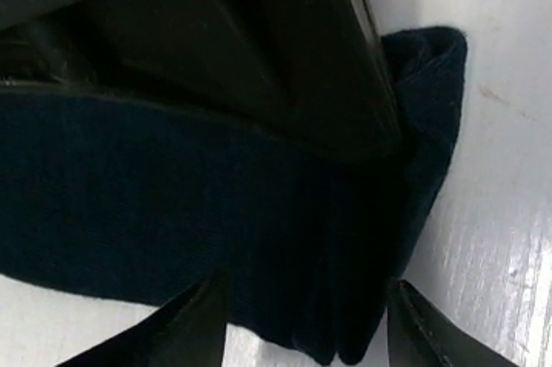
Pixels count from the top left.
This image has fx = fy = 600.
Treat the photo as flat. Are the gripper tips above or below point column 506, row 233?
below
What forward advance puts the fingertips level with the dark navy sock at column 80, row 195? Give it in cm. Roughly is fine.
4
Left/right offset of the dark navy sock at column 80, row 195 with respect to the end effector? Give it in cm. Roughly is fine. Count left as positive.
7
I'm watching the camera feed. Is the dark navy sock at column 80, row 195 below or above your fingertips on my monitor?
above
